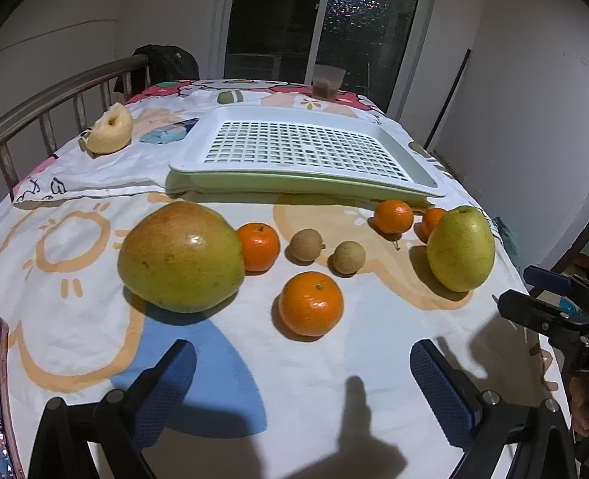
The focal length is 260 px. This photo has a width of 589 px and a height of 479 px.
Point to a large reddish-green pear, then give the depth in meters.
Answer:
[179,257], 0.122 meters

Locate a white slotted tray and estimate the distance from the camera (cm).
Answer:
(421, 165), 31.6 cm

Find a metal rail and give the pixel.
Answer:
[34, 105]

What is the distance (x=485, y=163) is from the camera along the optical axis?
54.31 inches

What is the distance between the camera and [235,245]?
0.143 meters

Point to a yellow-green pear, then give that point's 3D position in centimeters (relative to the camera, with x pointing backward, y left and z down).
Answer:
(461, 248), at (-17.3, -13.2, 0.4)

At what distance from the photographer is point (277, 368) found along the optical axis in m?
0.138

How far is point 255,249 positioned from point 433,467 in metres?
0.192

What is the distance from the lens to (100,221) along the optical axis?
205 mm

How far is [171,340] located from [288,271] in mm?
100

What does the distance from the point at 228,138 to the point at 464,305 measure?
35.5 cm

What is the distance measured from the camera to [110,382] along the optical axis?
0.107m

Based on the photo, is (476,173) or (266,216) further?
(476,173)

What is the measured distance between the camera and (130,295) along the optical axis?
6.21 inches

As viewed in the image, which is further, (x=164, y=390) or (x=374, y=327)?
(x=374, y=327)

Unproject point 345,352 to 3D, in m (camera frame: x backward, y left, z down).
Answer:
(-0.152, -0.032, 0.072)

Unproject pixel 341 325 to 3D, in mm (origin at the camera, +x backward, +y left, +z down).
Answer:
(-167, -32, 58)

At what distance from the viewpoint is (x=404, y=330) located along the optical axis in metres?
0.168

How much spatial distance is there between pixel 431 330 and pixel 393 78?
7.475 feet

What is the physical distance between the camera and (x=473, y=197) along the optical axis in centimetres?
151.3

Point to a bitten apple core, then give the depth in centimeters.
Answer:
(109, 127), 28.6 centimeters

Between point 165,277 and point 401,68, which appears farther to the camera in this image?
point 401,68
